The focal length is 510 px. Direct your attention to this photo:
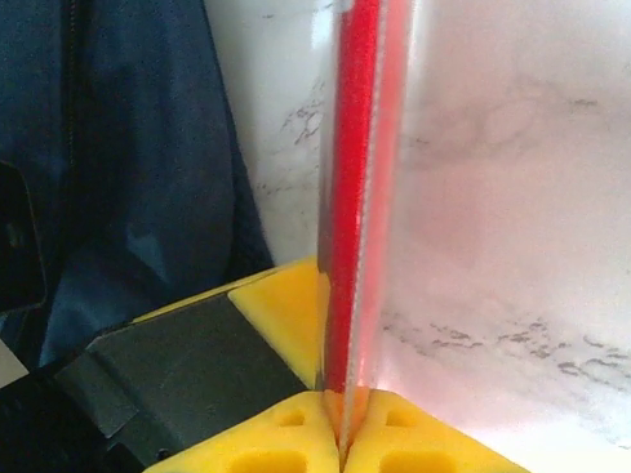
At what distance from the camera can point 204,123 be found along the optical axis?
0.166 meters

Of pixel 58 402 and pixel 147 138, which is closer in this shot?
pixel 58 402

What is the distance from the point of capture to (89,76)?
15.6cm

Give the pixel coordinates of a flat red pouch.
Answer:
[363, 108]

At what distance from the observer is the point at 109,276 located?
179 mm

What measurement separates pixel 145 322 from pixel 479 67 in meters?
0.101

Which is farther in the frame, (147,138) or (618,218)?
(147,138)

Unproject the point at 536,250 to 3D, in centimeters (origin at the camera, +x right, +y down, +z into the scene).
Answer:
(5.3, 0.3, 11.8)

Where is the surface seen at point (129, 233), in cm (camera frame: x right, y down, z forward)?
(-6.4, -0.1, 17.7)

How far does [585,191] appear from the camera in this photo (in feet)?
0.354

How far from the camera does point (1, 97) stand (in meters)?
0.144

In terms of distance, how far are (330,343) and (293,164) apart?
10.1 cm

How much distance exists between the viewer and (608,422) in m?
0.112

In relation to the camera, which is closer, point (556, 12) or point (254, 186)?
point (556, 12)

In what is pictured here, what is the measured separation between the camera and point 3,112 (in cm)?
14.6

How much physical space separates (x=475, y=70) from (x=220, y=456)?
0.336ft

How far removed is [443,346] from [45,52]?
5.46 inches

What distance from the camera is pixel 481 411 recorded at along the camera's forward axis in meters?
0.135
